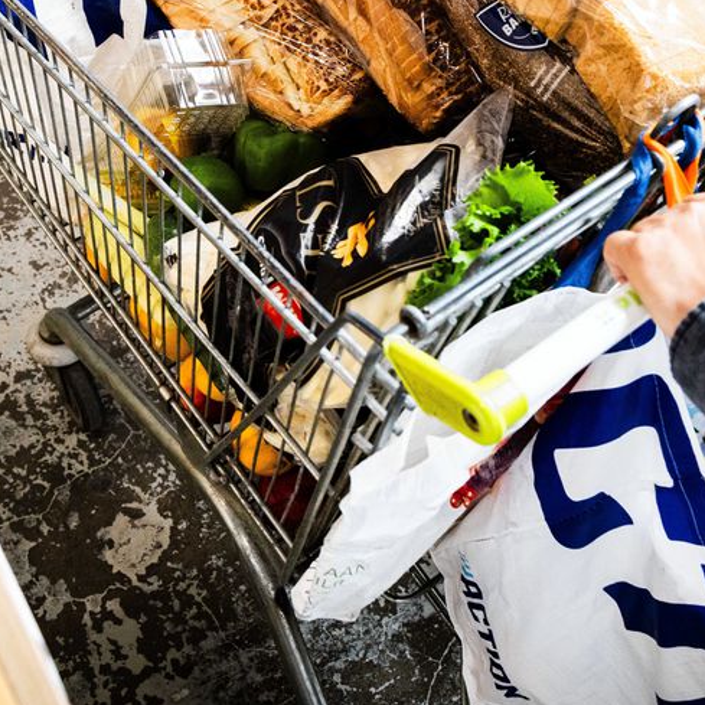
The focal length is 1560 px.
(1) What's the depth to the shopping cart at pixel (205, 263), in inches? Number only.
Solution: 49.4
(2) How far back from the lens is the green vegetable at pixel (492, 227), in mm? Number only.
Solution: 1161
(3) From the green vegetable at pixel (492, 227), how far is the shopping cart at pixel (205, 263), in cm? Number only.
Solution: 25.0
